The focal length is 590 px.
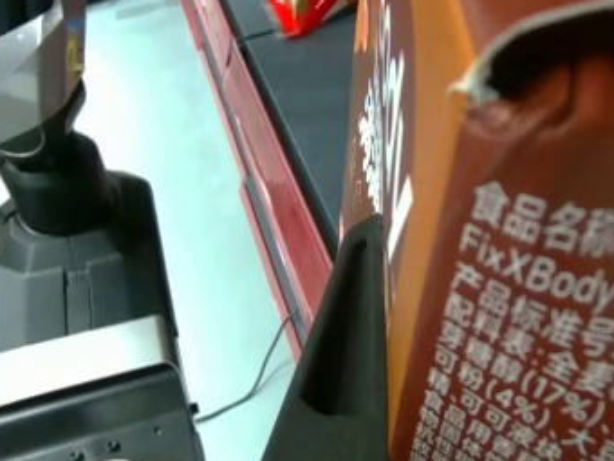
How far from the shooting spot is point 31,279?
1.637 ft

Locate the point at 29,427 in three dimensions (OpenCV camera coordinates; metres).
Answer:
(-0.184, 0.133, 0.414)

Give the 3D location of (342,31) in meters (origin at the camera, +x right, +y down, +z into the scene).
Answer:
(0.032, -0.173, 0.525)

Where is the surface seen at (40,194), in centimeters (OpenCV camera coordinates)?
(-20.9, -2.8, 49.9)

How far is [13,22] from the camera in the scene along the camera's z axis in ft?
1.31

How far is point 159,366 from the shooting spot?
0.45 meters

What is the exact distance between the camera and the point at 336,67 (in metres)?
0.49

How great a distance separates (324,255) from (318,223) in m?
0.03

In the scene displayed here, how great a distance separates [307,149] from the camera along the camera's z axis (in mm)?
420

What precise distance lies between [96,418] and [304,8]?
0.38 m

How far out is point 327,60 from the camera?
499 mm

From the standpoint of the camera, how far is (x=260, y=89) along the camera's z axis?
1.612 feet

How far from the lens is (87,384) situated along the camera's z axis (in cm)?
42.9

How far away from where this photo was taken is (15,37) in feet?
1.33

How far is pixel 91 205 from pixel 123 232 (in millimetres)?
35

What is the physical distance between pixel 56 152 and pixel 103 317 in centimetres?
13.2

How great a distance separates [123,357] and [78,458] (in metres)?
0.07

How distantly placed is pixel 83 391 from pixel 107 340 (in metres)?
0.04
